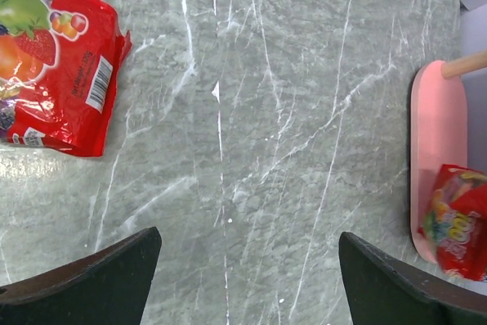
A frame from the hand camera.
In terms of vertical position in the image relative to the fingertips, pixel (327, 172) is further up.
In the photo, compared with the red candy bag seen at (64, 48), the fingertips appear lower.
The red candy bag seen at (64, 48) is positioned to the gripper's left.
